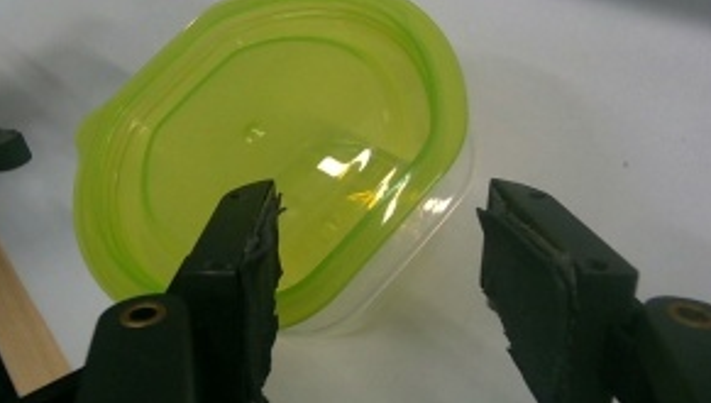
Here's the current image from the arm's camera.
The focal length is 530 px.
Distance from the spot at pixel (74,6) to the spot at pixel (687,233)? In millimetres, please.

Close to 341mm.

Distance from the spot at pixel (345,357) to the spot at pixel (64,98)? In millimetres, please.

Close to 215mm.

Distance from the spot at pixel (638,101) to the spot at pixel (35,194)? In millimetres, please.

Close to 256mm.

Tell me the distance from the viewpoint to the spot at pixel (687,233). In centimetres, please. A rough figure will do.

15cm or so.

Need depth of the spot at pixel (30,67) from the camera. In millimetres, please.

301mm from the camera.

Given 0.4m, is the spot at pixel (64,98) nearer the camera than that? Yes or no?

Yes

